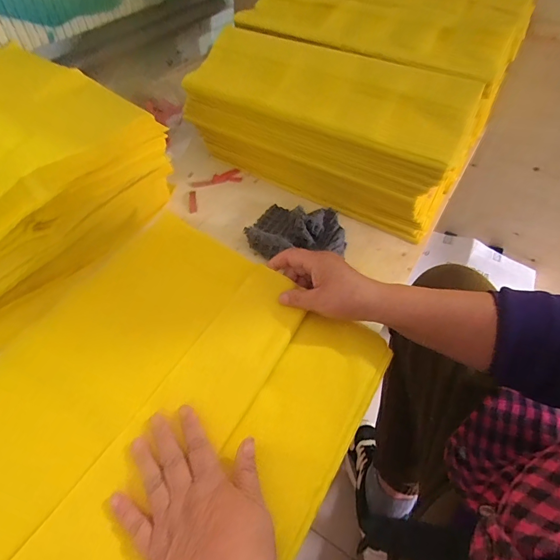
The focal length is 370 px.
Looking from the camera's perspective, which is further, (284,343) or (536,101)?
(536,101)

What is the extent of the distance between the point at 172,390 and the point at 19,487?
134 millimetres

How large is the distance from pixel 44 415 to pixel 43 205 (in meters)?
0.205

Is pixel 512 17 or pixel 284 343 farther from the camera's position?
pixel 512 17

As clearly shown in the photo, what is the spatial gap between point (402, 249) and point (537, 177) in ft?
1.594

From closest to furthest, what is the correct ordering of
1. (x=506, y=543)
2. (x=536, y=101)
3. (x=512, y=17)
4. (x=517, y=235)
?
1. (x=506, y=543)
2. (x=512, y=17)
3. (x=536, y=101)
4. (x=517, y=235)

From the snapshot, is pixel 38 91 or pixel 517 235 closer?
pixel 38 91

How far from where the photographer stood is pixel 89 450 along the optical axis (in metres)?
0.333

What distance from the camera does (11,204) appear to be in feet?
1.174

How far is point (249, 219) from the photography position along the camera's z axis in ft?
1.733

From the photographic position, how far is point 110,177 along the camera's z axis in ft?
1.429

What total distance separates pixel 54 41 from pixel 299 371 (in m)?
0.638

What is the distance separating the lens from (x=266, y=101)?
1.548 ft

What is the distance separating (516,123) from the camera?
0.681 m

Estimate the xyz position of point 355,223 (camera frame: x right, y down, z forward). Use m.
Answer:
(0.111, -0.084, 0.532)

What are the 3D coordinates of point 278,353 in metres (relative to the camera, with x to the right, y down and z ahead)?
(-0.001, 0.076, 0.387)

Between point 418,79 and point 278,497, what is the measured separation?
1.561 feet

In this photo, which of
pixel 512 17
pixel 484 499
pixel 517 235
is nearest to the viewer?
pixel 484 499

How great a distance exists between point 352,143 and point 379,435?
43.5cm

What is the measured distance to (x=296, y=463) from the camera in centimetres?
33.3

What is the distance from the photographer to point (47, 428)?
0.342m

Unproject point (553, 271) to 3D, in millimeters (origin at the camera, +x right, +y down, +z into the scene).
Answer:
(667, -21, 874)

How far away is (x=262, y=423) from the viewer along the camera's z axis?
13.86 inches
